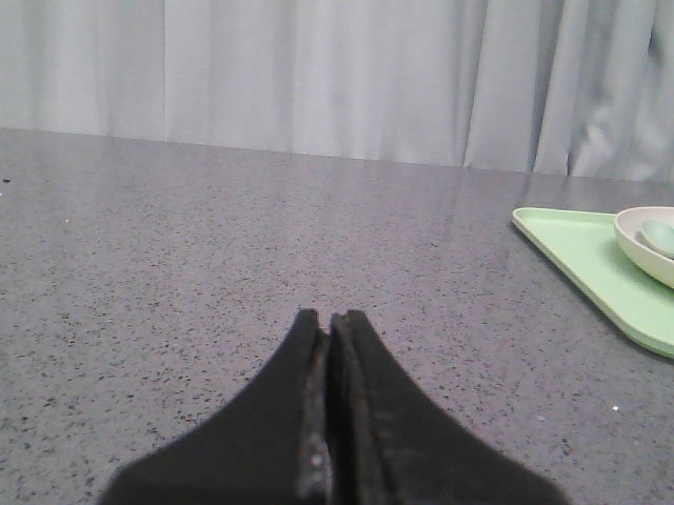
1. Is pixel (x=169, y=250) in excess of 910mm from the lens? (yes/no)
No.
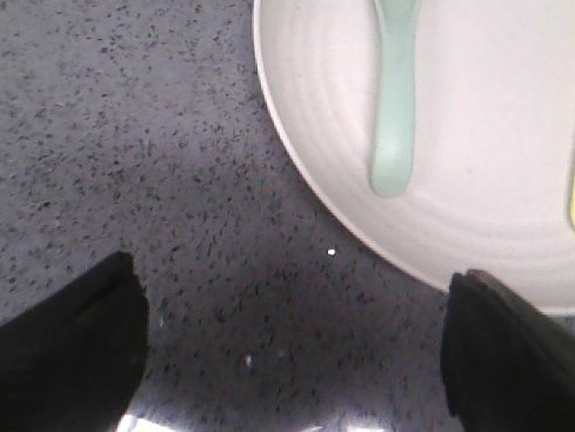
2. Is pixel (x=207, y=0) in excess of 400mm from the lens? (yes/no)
No.
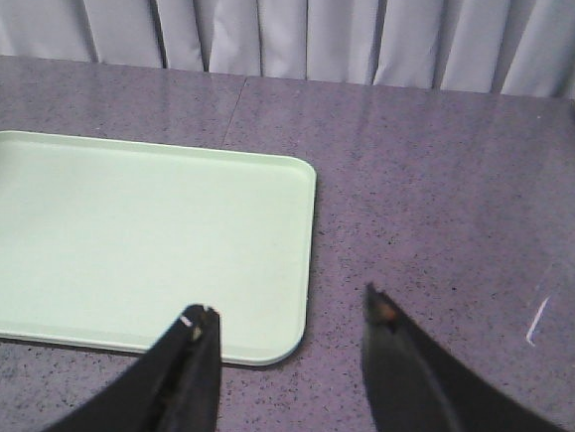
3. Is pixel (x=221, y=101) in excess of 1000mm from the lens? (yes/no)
No.
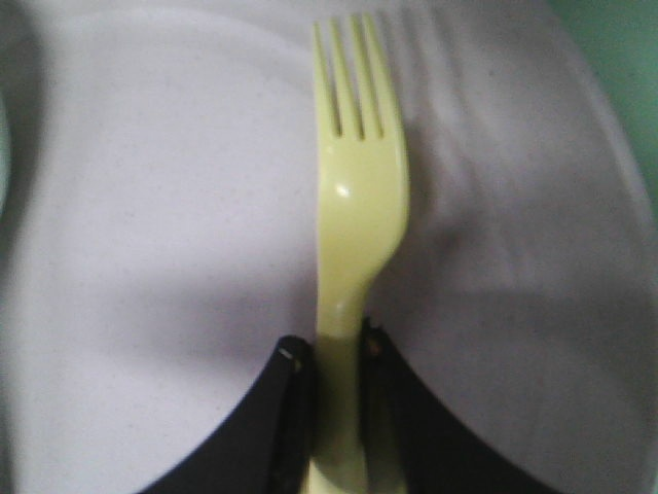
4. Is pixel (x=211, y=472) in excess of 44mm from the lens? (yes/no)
Yes.
